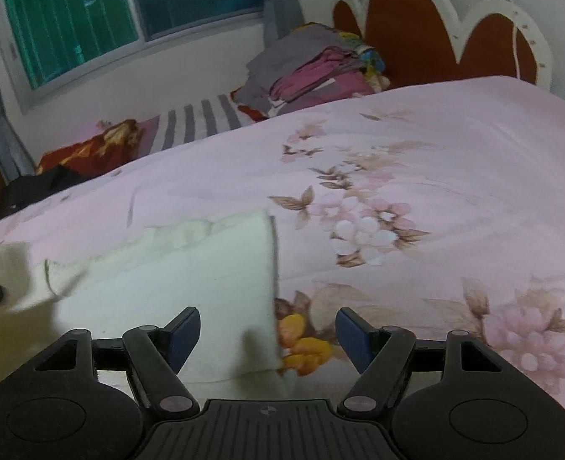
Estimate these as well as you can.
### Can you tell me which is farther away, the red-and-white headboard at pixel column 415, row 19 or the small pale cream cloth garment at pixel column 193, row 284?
red-and-white headboard

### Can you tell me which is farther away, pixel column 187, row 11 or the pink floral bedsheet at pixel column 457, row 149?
pixel column 187, row 11

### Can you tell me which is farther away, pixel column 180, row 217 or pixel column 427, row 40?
pixel column 427, row 40

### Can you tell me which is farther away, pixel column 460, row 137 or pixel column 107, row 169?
pixel column 107, row 169

